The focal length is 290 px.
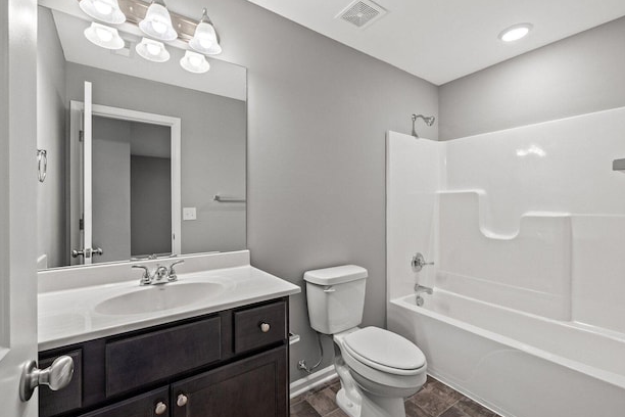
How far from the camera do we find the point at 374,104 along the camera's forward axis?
7.75 feet

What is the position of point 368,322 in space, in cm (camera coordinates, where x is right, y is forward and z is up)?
(43, 231, -89)

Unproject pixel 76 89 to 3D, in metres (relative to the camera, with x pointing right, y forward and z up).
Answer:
(-1.05, 1.28, 0.53)

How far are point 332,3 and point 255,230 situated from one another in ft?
4.70

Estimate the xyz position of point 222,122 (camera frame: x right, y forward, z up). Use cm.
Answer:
(-52, 166, 49)

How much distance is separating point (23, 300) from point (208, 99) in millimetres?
1357

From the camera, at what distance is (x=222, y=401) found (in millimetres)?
1103

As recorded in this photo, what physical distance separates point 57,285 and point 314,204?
139 centimetres

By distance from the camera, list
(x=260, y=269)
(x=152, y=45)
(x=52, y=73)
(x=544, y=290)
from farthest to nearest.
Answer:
(x=544, y=290) > (x=260, y=269) > (x=152, y=45) > (x=52, y=73)

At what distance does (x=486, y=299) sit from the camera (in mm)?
2454

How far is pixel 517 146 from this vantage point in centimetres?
233

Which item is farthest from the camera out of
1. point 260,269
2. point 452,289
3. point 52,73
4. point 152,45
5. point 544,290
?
point 452,289

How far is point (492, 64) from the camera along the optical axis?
2.51 metres

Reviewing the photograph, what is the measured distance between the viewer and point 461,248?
2.64 metres

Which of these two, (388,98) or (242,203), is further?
(388,98)

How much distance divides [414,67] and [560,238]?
173 centimetres

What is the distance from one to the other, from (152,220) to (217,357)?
77 cm

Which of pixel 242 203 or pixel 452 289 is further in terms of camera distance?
pixel 452 289

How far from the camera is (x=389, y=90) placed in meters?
2.48

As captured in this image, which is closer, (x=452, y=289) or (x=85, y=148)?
(x=85, y=148)

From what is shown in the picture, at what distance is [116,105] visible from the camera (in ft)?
4.51

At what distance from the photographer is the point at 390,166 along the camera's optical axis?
2.43m

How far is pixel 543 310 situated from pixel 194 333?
2366 millimetres
